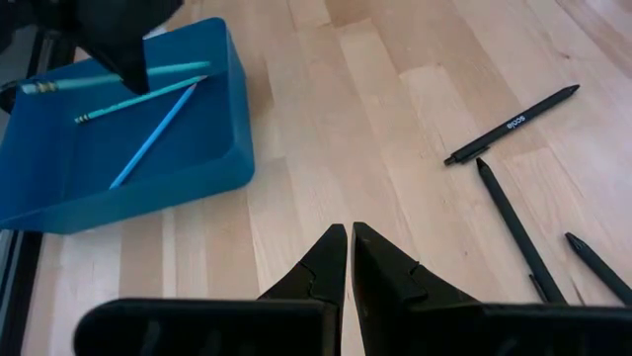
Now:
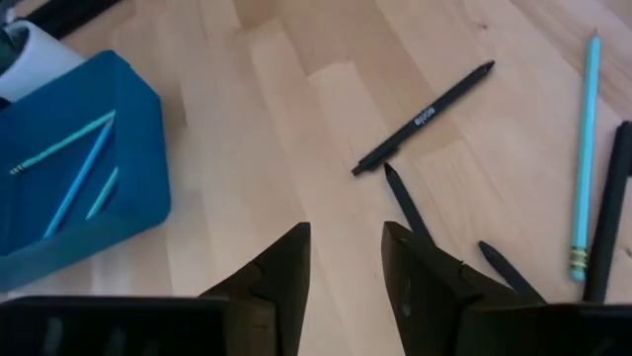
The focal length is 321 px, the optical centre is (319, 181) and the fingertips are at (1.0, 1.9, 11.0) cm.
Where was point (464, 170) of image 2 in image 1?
[550, 173]
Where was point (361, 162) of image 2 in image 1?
[454, 155]
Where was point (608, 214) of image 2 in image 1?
out of view
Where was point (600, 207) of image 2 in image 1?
out of view
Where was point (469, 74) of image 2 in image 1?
[555, 93]
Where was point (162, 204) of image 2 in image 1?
[247, 168]
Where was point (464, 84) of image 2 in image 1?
[551, 101]
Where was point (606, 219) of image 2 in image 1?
out of view
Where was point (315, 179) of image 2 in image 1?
[407, 165]
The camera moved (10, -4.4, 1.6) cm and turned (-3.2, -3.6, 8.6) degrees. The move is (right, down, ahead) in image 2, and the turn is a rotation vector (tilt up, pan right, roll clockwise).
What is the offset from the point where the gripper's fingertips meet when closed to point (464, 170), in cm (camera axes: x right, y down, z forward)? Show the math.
In image 1: (550, 173)
Lens distortion: small
Corrected for the turn = (550, 173) rotated by (3.2, 3.6, -8.6) degrees = (578, 116)
Parallax in x = 578 - 464 = 114 px
Pixels from centre = 578 - 319 = 259 px
Depth = (focal length * move right - pixels from centre * move ahead) / parallax = (321 * 10 - 259 * 1.6) / 114 = (3210 - 414.4) / 114 = 2795.6 / 114 = 24.5 cm
Right of the camera = (x - centre x) * depth / focal length = (464 - 319) * 24.5 / 321 = 11.1 cm
Down from the camera = (y - centre y) * depth / focal length = (170 - 181) * 24.5 / 321 = -0.8 cm
From the fingertips = (right, down, depth) - fingertips = (11.1, -0.8, 24.5) - (1.0, 1.9, 11.0) = (10.1, -2.7, 13.5) cm
Would closing now pinch that exact spot? no
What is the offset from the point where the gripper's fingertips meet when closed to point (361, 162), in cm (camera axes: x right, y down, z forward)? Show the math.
In image 1: (454, 155)
Lens distortion: small
Corrected for the turn = (454, 155) rotated by (3.2, 3.6, -8.6) degrees = (472, 114)
Parallax in x = 472 - 361 = 111 px
Pixels from centre = 472 - 319 = 153 px
Depth = (focal length * move right - pixels from centre * move ahead) / parallax = (321 * 10 - 153 * 1.6) / 111 = (3210 - 244.8) / 111 = 2965.2 / 111 = 26.7 cm
Right of the camera = (x - centre x) * depth / focal length = (361 - 319) * 26.7 / 321 = 3.5 cm
Down from the camera = (y - centre y) * depth / focal length = (162 - 181) * 26.7 / 321 = -1.6 cm
From the fingertips = (right, down, depth) - fingertips = (3.5, -1.6, 26.7) - (1.0, 1.9, 11.0) = (2.5, -3.5, 15.7) cm
Would closing now pinch that exact spot? no
